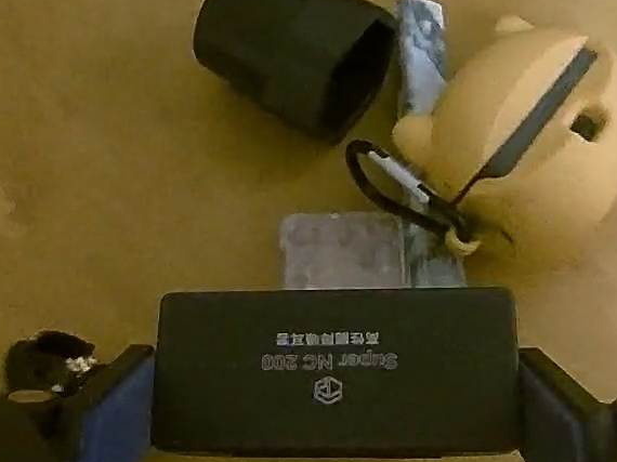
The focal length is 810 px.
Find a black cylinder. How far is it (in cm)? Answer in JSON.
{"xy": [293, 63], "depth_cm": 21.3}
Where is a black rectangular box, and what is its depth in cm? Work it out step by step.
Pixel: (337, 350)
Edges: (334, 290), (336, 458)
Apparent size = √((336 − 334)² + (458 − 290)²) = 168 px
True size ≈ 2.9 cm
Distance from the camera = focal length × true size / apparent size = 810 × 2.9 / 168 = 14.0 cm
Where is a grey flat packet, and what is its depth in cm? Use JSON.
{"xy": [348, 247], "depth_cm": 21.8}
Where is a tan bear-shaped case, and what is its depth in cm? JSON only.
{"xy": [548, 144], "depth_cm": 19.4}
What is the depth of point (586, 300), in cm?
22.0
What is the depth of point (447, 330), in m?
0.133
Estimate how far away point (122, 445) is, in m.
0.112
